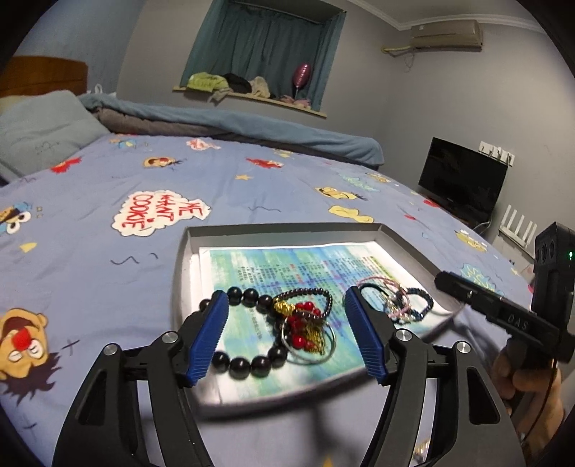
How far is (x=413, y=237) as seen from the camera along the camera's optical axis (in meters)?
0.42

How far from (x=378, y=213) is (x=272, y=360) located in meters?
0.46

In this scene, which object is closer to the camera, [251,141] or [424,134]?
[251,141]

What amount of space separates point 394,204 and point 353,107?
206.1 cm

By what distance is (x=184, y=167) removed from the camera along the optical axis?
0.51 metres

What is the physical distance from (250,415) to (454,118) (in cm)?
219.8

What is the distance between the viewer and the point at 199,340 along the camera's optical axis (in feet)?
0.24

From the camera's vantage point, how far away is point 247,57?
6.568 ft

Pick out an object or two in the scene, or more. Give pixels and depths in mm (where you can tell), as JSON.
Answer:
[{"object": "bed", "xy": [107, 251], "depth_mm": 192}, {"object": "black bead bracelet", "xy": [248, 364]}, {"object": "folded duvet", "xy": [233, 122], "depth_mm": 966}, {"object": "shallow grey tray", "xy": [287, 228], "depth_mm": 277}, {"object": "TV", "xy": [463, 179], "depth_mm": 1154}]

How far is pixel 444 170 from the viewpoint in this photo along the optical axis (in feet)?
4.32

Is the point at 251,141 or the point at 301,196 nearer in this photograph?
the point at 301,196

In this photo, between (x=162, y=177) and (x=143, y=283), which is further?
(x=162, y=177)

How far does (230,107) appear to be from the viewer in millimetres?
1861

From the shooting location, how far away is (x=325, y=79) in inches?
74.89

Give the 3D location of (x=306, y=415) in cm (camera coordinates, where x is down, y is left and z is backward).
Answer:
(11.7, -1.2, -11.1)

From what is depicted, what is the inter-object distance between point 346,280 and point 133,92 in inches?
96.50

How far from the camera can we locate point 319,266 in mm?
264

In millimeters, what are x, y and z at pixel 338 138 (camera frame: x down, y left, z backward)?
(-558, -286, -1141)
